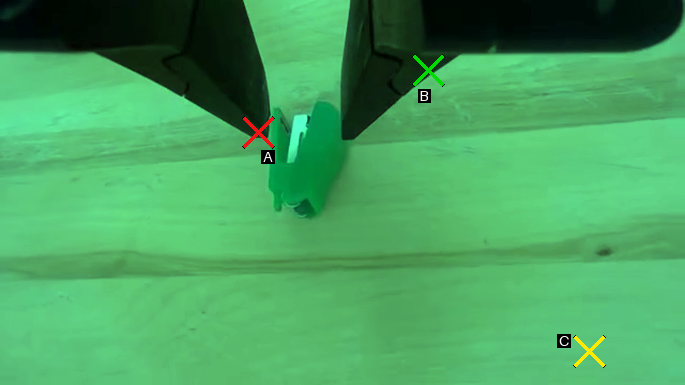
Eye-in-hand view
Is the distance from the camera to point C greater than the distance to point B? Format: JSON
{"value": true}
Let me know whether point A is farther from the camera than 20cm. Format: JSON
{"value": false}
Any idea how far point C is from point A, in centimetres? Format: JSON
{"value_cm": 11.1}
